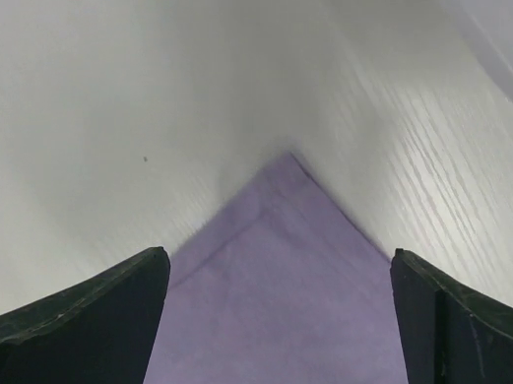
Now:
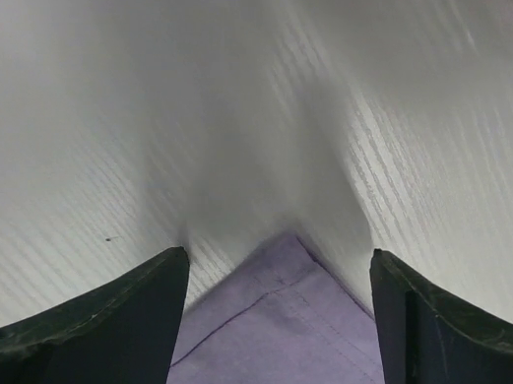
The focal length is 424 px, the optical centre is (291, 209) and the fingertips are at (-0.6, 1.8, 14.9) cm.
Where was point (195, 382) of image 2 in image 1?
[212, 292]
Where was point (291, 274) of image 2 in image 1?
[288, 187]
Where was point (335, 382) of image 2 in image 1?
[335, 302]
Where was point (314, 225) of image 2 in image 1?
[308, 146]
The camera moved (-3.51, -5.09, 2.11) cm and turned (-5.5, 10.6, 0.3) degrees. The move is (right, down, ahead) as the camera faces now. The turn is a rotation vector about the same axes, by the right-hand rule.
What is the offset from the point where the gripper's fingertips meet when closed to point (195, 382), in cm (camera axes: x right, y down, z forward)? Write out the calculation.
In image 1: (212, 292)
Lens distortion: small
Corrected for the turn = (212, 292) rotated by (5.5, -10.6, -0.3) degrees = (129, 254)
Parallax in y = 254 - 382 = -128 px
Pixels from centre = 254 - 209 = 45 px
Depth = (focal length * move down - pixels from centre * move ahead) / parallax = (424 * (-5.09) - 45 * 2.11) / (-128) = (-2158.16 - 94.95) / (-128) = -2253.11 / (-128) = 17.6 cm
Right of the camera = (x - centre x) * depth / focal length = (195 - 291) * 17.6 / 424 = -4.0 cm
Down from the camera = (y - centre y) * depth / focal length = (382 - 209) * 17.6 / 424 = 7.2 cm
Offset = (right, down, depth) - fingertips = (-4.0, 7.2, 17.6) - (-0.6, 1.8, 14.9) = (-3.4, 5.4, 2.7) cm
Between the fingers? no
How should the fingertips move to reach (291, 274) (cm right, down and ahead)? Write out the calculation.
In image 1: (288, 187)
Lens distortion: small
Corrected for the turn = (288, 187) rotated by (5.5, -10.6, -0.3) degrees = (208, 145)
Parallax in y = 145 - 274 = -129 px
Pixels from centre = 145 - 209 = -64 px
Depth = (focal length * move down - pixels from centre * move ahead) / parallax = (424 * (-5.09) - (-64) * 2.11) / (-129) = (-2158.16 - (-135.04)) / (-129) = -2023.12 / (-129) = 15.7 cm
Right of the camera = (x - centre x) * depth / focal length = (291 - 291) * 15.7 / 424 = 0.0 cm
Down from the camera = (y - centre y) * depth / focal length = (274 - 209) * 15.7 / 424 = 2.4 cm
Offset = (right, down, depth) - fingertips = (0.0, 2.4, 15.7) - (-0.6, 1.8, 14.9) = (0.6, 0.6, 0.8) cm
Between the fingers? yes
